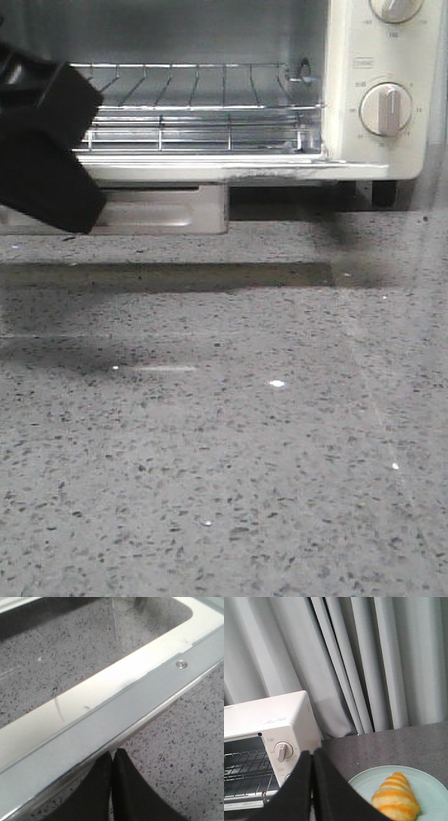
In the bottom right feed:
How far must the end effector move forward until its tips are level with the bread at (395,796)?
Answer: 22.2 centimeters
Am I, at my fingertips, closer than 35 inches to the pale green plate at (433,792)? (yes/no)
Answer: Yes
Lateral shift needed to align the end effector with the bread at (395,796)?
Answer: 14.6 centimeters right
